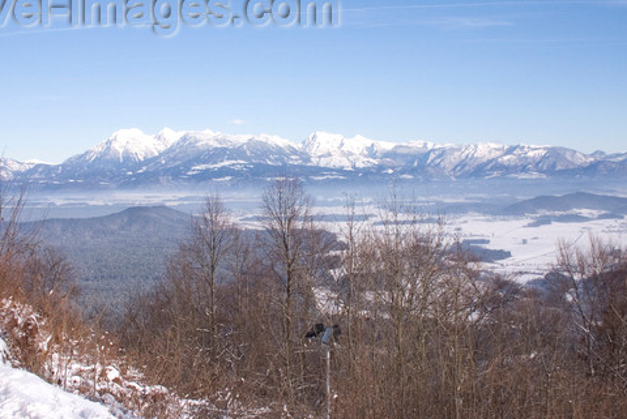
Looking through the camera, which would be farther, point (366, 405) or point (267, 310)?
point (267, 310)

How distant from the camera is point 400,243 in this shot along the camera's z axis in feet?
59.0

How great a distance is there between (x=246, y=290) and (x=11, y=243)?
834 inches

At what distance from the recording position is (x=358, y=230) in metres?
24.3

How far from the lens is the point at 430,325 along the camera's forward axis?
16322mm

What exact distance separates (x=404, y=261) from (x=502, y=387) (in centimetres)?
1011

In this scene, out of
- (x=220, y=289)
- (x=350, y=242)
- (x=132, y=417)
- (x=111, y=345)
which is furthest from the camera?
(x=220, y=289)

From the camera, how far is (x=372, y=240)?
2189 cm

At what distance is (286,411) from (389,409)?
7.05 ft

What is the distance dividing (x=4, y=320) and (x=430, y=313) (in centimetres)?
1361

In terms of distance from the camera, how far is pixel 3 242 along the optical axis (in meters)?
13.5

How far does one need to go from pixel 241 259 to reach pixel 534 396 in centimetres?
2795

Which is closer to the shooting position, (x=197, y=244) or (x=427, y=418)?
(x=427, y=418)

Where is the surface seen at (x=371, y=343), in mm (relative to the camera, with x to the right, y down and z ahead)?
(1429, 3322, 14091)

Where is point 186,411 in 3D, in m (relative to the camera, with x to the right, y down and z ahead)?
(-1.86, 2.95, 8.29)

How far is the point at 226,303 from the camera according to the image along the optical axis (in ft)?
115

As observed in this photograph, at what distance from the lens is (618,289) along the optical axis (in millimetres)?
29204

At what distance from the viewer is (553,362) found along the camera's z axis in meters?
8.26

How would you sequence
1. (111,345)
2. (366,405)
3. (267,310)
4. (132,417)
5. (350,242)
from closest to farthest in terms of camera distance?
(132,417) < (366,405) < (111,345) < (350,242) < (267,310)

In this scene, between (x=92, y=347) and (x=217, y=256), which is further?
(x=217, y=256)

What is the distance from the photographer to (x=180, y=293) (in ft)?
113

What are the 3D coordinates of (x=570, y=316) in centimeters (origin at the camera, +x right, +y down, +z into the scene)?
(1369, 570, 3070)

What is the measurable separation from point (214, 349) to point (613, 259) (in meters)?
26.5
